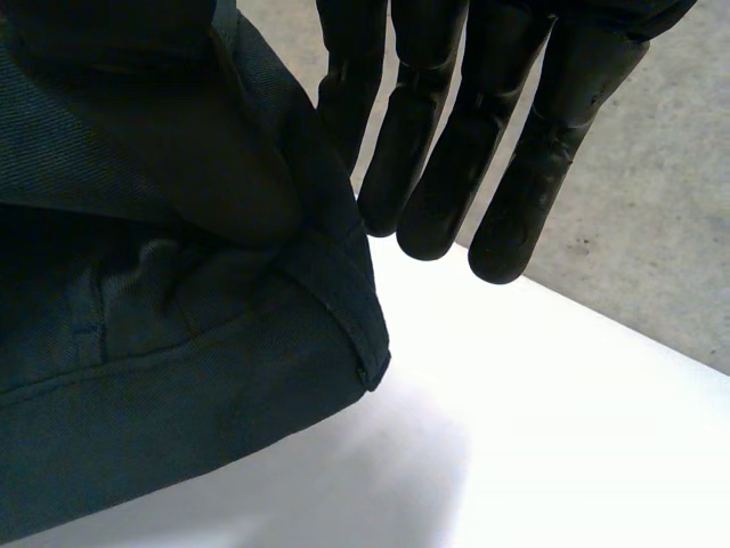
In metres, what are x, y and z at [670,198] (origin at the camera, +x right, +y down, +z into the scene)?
(0.370, -0.086, 0.532)

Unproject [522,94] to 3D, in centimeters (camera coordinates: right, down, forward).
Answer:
(21.1, -22.9, 58.2)

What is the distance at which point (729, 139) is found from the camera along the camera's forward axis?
0.50 meters

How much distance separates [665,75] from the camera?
1.682 ft

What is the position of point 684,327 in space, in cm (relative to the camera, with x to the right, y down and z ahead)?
(40.0, 7.0, 54.9)

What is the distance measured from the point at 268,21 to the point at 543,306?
62.9 centimetres

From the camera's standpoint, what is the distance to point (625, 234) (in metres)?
0.56

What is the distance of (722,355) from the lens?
1.761 ft

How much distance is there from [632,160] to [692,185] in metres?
0.07

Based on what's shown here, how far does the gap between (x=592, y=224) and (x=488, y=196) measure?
138 millimetres

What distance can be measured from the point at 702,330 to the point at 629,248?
0.13 meters

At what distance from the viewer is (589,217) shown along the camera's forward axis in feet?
1.90

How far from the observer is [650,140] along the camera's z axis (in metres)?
0.53

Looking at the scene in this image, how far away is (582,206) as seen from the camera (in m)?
0.58

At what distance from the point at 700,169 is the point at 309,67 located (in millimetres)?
562

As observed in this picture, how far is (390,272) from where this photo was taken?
0.44m

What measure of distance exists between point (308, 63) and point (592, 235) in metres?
0.50

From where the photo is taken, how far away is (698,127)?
50.7 centimetres
